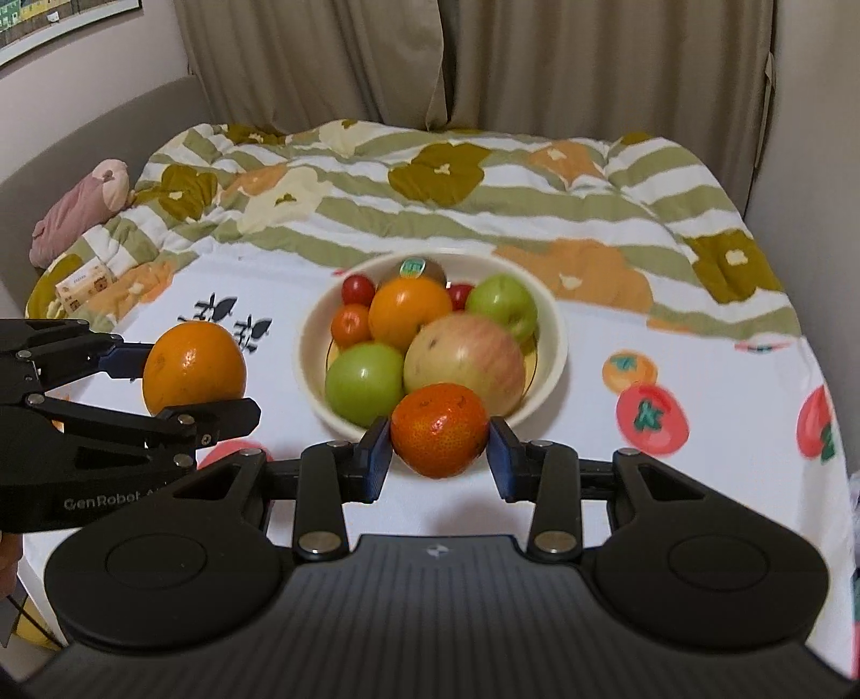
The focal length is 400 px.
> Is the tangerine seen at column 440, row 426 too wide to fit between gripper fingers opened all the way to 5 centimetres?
No.
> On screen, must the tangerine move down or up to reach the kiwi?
Up.
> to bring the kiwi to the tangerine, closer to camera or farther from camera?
Closer.
